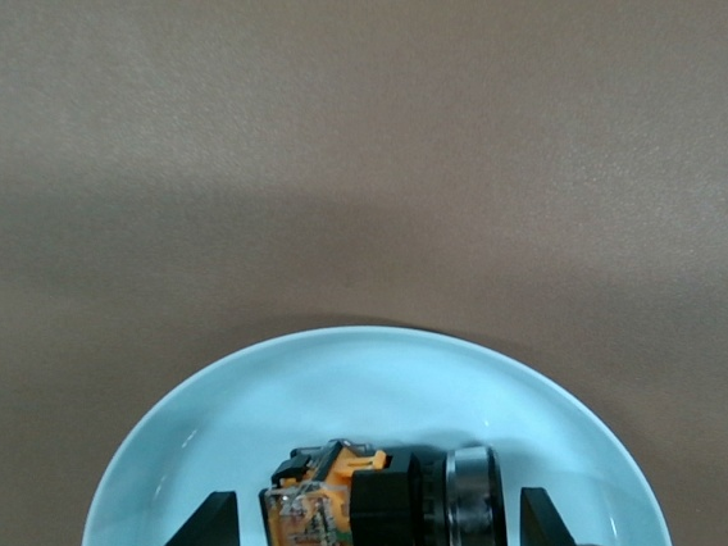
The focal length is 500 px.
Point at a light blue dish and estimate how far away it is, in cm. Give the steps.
Location: (385, 385)
Edge pixels: (107, 471), (640, 471)
Size in pixels = 640 − 107 = 533 px
Physical size ≈ 16.0 cm
Depth = focal length × physical size ÷ size in pixels = 500 × 16.0 ÷ 533 = 15.0 cm
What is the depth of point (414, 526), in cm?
13.8
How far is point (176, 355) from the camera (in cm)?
16.3
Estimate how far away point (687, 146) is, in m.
0.14
